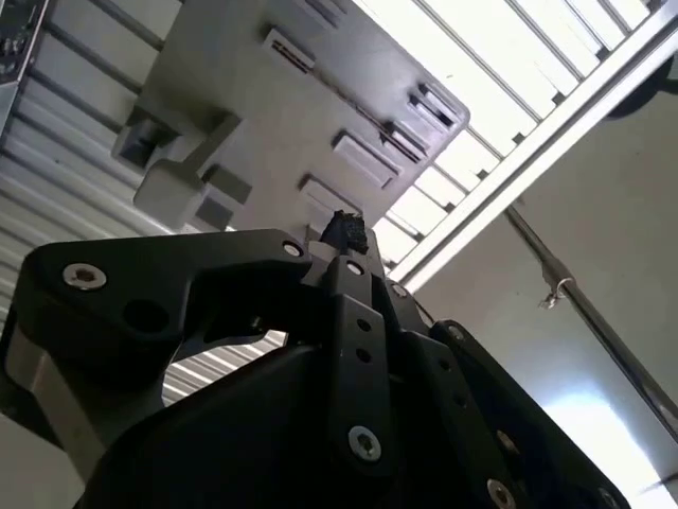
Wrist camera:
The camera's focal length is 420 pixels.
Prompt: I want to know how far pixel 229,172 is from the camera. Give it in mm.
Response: 353 mm

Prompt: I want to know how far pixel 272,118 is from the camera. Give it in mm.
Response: 331 mm

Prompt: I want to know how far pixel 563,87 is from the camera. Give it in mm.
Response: 322 mm

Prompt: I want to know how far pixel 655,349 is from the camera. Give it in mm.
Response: 1579 mm

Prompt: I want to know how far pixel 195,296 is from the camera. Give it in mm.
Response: 86 mm

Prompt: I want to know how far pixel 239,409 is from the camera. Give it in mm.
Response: 66 mm

